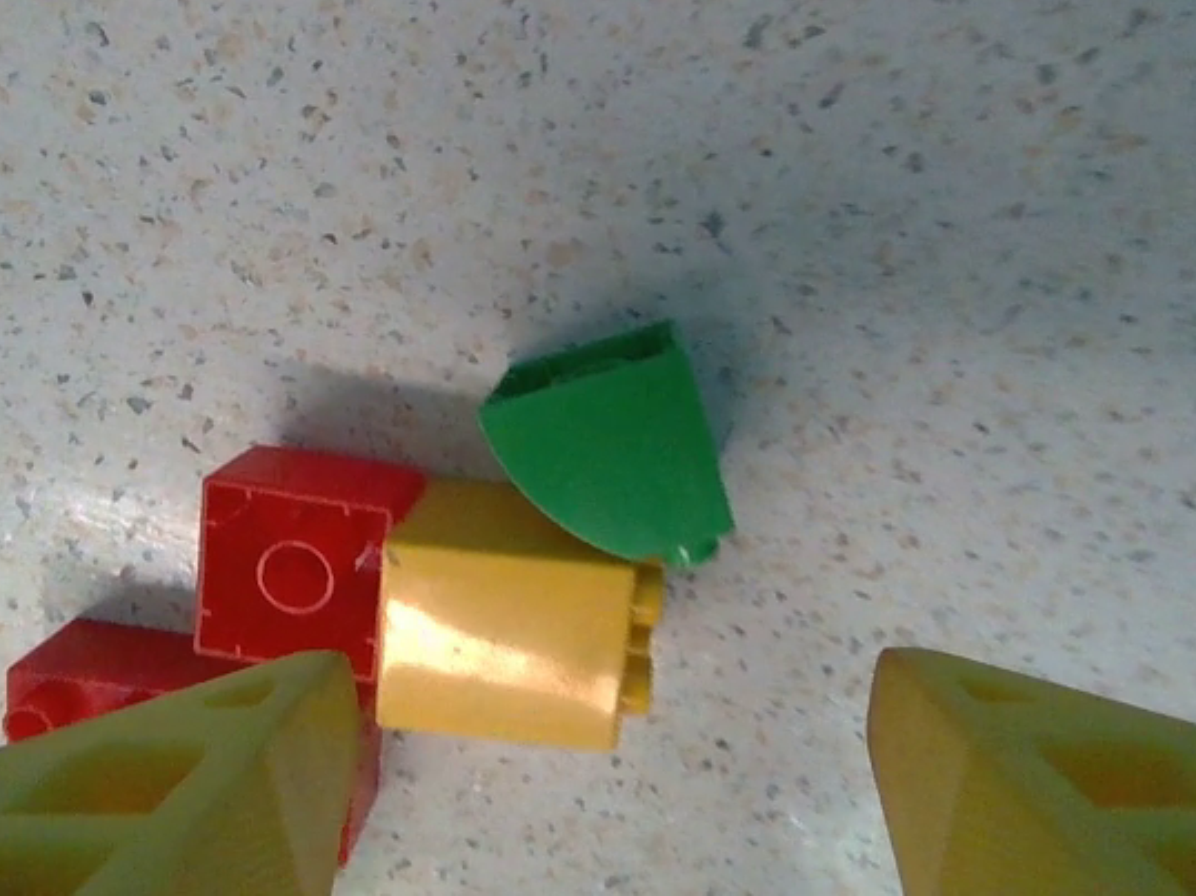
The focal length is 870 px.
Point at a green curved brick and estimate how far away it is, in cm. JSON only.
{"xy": [608, 441], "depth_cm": 12.5}
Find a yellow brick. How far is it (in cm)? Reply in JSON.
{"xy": [505, 641], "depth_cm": 13.3}
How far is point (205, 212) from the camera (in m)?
0.15
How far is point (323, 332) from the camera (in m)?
0.16
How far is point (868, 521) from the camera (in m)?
0.16
